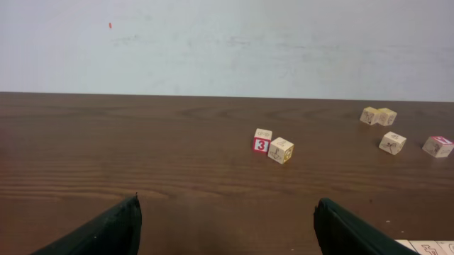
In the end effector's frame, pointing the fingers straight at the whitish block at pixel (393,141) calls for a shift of 31 centimeters right and 14 centimeters down.
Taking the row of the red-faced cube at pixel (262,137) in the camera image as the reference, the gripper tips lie below it.
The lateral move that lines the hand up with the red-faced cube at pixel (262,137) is 6 centimeters right.
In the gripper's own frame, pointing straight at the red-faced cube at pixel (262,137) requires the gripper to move down.
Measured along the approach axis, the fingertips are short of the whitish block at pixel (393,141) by 30 centimeters.
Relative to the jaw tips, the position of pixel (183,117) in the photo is higher.
